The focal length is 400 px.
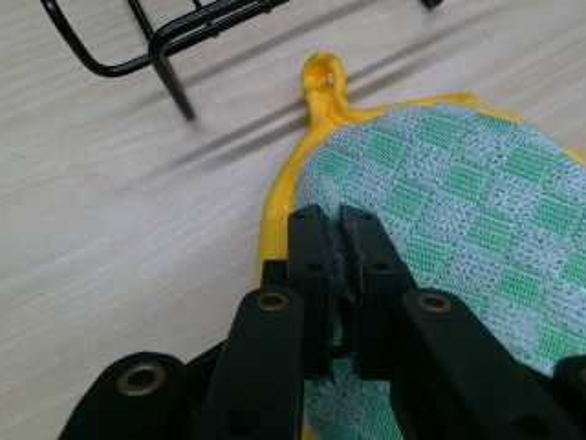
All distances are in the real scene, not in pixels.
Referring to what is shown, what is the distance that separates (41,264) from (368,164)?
0.381ft

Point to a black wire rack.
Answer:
(163, 35)

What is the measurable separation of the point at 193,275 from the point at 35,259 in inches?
2.19

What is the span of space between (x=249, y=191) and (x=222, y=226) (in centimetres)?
1.6

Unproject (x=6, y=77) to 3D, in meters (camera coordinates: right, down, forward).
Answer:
(-0.114, -0.056, 0.158)

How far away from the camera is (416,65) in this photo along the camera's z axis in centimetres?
15.4

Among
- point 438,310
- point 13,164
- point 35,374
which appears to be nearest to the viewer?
point 438,310

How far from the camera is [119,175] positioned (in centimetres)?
14.5

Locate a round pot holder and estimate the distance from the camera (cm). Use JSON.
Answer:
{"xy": [502, 228], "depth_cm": 10.4}

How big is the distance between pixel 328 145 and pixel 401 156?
24 mm

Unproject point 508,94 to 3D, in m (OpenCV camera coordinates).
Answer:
(0.082, -0.048, 0.149)

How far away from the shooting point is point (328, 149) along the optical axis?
101 millimetres

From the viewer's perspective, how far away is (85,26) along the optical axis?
0.535ft

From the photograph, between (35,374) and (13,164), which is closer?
(35,374)

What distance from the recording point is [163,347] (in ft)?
0.420

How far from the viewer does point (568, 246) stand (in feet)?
0.333

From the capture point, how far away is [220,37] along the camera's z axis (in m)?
0.159

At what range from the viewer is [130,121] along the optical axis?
0.150 metres
